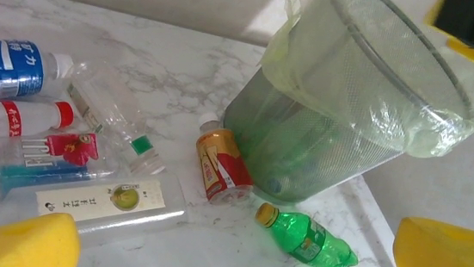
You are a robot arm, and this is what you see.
Operator: To get closer to the white label at x=85, y=202, which way should the gripper slide sideways in the camera's view, left or right?
Robot: left
Operator: Say the blue label at x=16, y=58 is blown rightward. Does it drift toward the middle or the edge of the image?
Robot: the middle
